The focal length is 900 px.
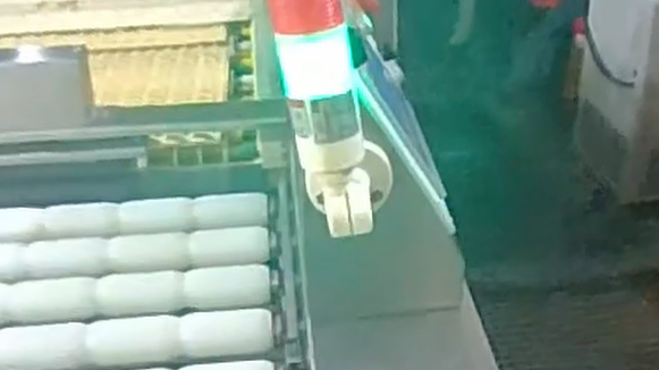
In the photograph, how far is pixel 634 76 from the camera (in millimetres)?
2382

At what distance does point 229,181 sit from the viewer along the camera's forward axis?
3.777 ft

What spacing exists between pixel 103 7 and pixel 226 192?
639 mm

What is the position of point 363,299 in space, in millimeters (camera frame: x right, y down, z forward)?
(30, 100, 787)

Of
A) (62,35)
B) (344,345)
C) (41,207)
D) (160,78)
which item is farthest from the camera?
(62,35)

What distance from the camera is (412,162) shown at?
783 mm

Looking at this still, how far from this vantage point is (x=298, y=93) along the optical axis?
629mm

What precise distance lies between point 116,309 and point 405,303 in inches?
12.96

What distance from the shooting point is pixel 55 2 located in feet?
5.288

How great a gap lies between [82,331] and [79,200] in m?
0.285

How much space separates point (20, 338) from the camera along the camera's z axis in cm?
86.9

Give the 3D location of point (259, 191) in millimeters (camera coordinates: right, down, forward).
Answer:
(-89, 8, 1151)

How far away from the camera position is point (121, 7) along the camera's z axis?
1.615 metres

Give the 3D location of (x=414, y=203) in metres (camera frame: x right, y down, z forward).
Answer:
(0.074, 0.016, 0.782)

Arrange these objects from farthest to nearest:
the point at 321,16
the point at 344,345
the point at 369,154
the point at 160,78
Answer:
1. the point at 160,78
2. the point at 344,345
3. the point at 369,154
4. the point at 321,16

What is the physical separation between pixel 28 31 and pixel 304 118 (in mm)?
1151

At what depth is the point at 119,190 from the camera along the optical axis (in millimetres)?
1114

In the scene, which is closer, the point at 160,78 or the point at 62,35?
the point at 160,78

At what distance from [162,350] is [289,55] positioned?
1.203 ft

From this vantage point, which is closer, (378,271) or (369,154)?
(369,154)

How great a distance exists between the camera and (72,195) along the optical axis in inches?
43.61

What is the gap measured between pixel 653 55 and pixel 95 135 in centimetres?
165.5

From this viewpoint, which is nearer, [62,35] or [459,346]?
[459,346]
